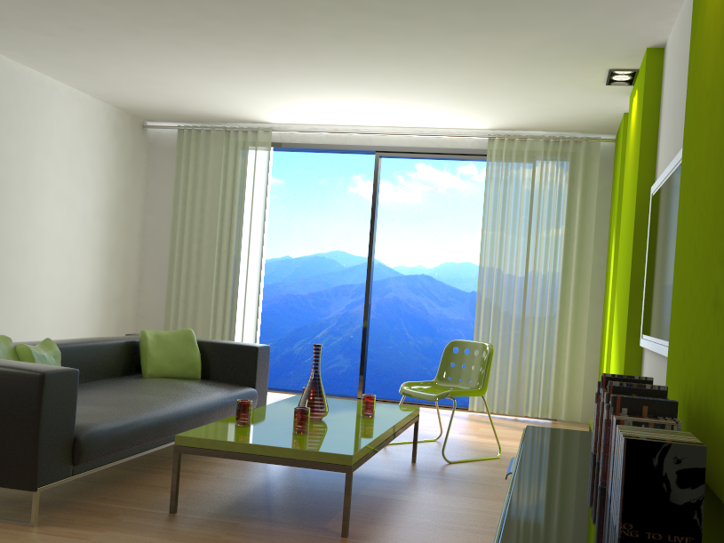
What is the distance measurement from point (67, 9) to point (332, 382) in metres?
9.63

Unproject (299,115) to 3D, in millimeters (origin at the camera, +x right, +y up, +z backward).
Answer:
(-569, 1438, -7331)

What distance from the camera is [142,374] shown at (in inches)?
206

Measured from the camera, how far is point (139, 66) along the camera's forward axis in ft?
20.1

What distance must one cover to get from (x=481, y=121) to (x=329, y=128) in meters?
1.61

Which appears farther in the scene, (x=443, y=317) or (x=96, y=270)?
(x=443, y=317)

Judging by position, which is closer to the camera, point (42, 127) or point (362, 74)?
point (362, 74)

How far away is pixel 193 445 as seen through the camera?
3456 mm

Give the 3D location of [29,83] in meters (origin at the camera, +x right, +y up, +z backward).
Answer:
(-2.65, 1.49, -6.45)

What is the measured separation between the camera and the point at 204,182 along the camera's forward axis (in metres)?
7.99

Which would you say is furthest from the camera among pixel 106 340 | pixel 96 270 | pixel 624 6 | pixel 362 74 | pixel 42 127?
pixel 96 270

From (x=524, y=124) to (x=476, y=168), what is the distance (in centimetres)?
671

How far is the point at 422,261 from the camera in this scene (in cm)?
1378

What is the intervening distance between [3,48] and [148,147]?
240 cm

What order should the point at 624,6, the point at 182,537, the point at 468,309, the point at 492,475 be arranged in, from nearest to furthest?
the point at 182,537 → the point at 624,6 → the point at 492,475 → the point at 468,309

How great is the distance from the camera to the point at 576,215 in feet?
23.3

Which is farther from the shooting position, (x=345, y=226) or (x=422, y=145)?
(x=345, y=226)

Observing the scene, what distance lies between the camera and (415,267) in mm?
13788

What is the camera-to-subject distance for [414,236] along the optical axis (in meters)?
13.8

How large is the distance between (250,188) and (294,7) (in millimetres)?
3439

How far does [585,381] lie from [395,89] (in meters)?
3.16

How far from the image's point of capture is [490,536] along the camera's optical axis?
342 centimetres

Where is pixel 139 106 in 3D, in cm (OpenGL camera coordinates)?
(-208, 154, -751)
